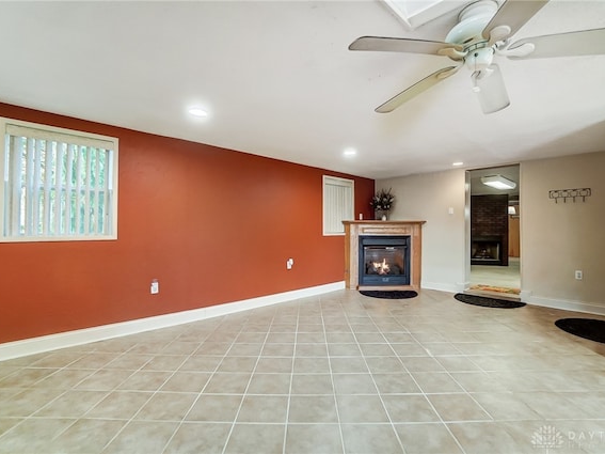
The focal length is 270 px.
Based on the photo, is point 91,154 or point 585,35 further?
point 91,154

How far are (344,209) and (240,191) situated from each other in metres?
2.24

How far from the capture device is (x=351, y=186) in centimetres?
543

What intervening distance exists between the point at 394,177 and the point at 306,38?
4.56 m

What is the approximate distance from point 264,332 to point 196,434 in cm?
148

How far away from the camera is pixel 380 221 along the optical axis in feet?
16.8

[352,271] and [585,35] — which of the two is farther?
[352,271]

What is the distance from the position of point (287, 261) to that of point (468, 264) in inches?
134

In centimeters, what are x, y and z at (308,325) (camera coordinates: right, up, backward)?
(8, -116, -318)

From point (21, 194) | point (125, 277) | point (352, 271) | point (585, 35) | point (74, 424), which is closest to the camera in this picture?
point (585, 35)

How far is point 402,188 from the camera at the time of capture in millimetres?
5534

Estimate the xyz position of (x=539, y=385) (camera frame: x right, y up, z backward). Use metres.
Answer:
(1.72, -1.14, -1.91)

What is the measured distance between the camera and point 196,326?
125 inches

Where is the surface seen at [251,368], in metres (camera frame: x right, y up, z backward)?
(-0.41, -1.15, -2.21)

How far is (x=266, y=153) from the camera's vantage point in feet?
12.8

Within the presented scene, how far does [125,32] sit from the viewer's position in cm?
150

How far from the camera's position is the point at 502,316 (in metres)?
3.44

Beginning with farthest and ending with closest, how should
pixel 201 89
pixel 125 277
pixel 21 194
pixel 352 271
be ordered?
1. pixel 352 271
2. pixel 125 277
3. pixel 21 194
4. pixel 201 89

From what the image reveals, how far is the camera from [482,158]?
406 centimetres

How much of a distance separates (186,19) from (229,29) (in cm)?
22

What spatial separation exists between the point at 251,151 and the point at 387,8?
2.76m

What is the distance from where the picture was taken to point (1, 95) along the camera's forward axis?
89.5 inches

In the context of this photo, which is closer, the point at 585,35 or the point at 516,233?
the point at 585,35
